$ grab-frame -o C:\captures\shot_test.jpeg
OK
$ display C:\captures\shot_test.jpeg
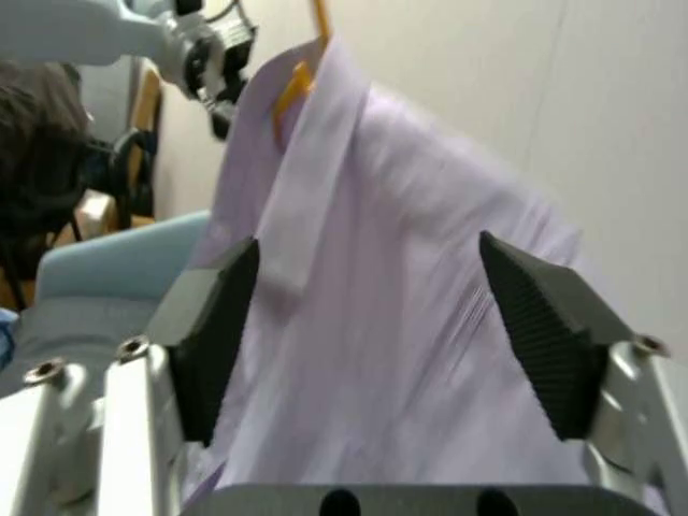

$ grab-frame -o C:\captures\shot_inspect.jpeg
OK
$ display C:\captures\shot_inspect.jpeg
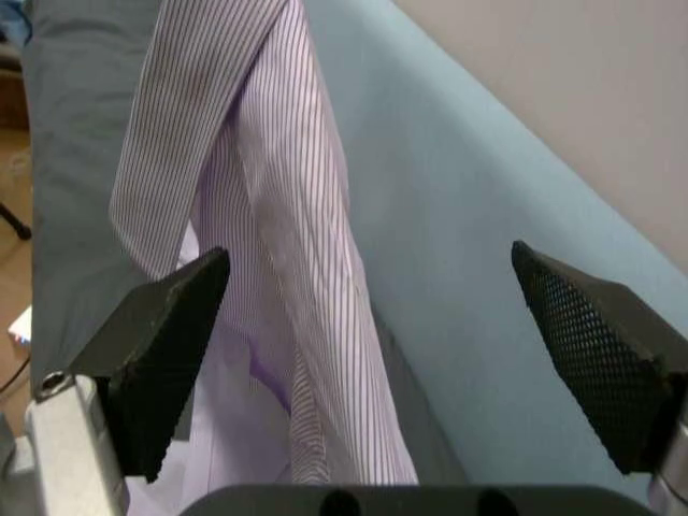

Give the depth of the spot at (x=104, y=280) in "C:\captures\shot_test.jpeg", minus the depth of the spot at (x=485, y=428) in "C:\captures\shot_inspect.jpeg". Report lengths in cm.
60.1
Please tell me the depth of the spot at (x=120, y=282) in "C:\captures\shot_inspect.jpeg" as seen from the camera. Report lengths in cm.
57.5
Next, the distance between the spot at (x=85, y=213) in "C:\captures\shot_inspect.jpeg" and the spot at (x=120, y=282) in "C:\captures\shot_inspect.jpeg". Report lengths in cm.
14.6
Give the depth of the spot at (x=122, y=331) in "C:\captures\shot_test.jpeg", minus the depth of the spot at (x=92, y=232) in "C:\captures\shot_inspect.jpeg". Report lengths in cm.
44.0
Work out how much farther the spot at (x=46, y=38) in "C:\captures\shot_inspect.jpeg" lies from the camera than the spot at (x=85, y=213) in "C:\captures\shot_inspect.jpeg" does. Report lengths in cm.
22.9
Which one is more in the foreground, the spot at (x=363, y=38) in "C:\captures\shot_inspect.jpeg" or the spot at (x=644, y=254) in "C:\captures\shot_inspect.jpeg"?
spot at (x=644, y=254) in "C:\captures\shot_inspect.jpeg"
